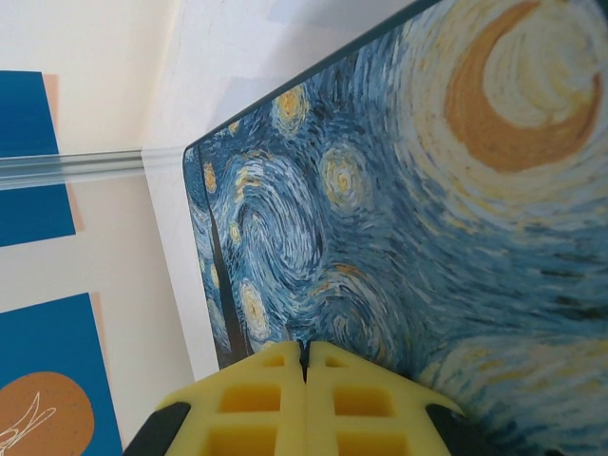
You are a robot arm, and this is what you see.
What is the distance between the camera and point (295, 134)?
Approximately 99 mm
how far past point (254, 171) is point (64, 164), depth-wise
Approximately 538 mm
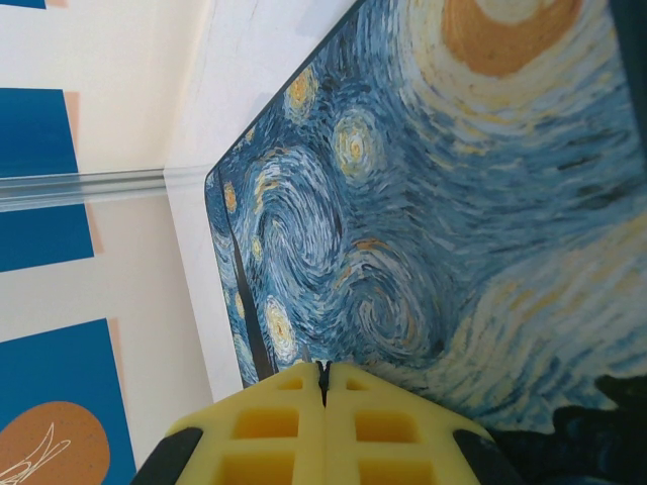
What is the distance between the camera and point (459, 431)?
Approximately 64 mm
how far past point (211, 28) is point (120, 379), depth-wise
Approximately 282 mm
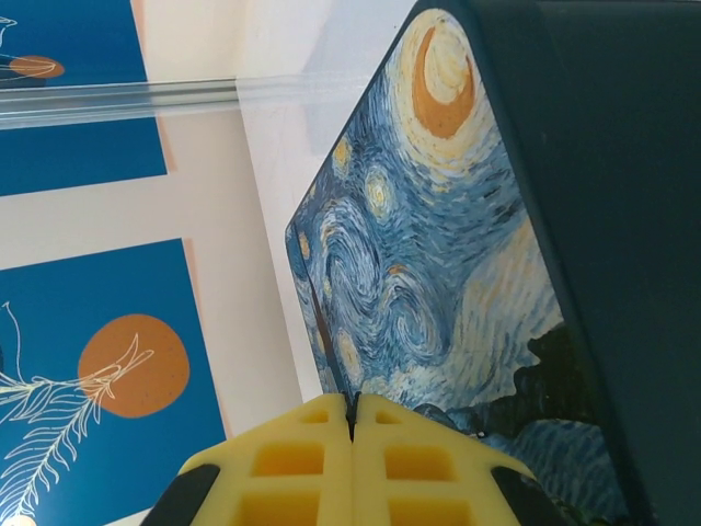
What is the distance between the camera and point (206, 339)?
Approximately 713 mm
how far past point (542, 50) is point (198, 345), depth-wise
Approximately 644 mm
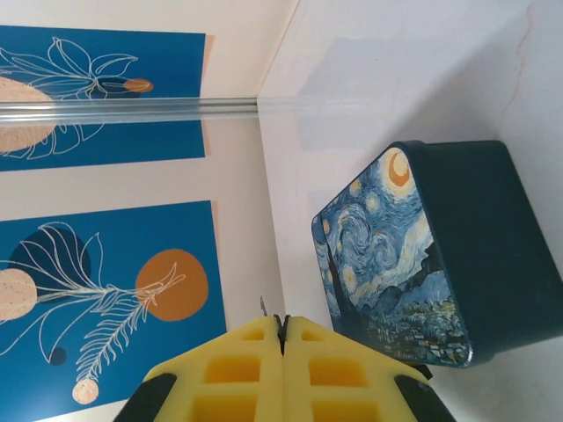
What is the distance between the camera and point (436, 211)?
Approximately 186 mm
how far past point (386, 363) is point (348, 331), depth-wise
Approximately 227 mm
